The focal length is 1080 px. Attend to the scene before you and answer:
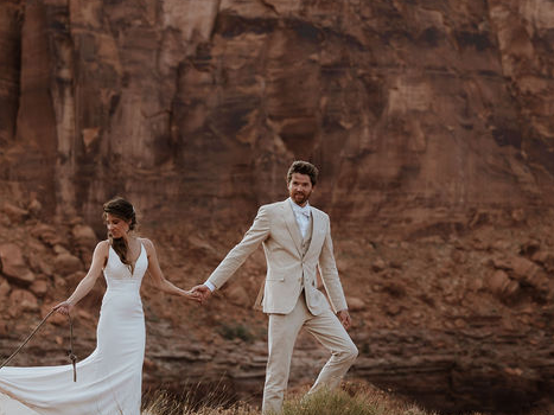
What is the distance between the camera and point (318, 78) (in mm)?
31101

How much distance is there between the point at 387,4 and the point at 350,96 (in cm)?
346

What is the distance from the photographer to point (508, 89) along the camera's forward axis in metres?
34.7

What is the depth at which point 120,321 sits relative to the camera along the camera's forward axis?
8.76m

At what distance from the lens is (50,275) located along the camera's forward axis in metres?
25.1

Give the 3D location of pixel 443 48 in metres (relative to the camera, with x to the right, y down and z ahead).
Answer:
(5.10, -4.91, 33.33)

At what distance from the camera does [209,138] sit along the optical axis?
29826 mm

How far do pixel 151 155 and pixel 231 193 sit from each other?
8.29ft

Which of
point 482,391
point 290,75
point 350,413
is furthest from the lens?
point 290,75

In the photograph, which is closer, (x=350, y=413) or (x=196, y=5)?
(x=350, y=413)

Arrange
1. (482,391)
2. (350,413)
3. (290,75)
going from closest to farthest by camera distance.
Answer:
1. (350,413)
2. (482,391)
3. (290,75)

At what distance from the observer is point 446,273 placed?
30139 mm

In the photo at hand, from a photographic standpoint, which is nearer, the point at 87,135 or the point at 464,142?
the point at 87,135

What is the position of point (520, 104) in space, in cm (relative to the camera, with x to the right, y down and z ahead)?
(780, -330, 3492)

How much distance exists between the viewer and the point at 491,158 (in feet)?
110

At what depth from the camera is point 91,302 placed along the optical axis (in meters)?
25.7

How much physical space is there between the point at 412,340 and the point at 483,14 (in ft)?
41.8

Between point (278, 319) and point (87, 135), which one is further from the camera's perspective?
point (87, 135)

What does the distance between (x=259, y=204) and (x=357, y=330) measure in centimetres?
480

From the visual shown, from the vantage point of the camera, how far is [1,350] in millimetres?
21889

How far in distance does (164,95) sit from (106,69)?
213 cm

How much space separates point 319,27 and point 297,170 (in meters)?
23.6

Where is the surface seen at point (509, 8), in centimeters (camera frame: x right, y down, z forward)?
(756, -647, 3539)
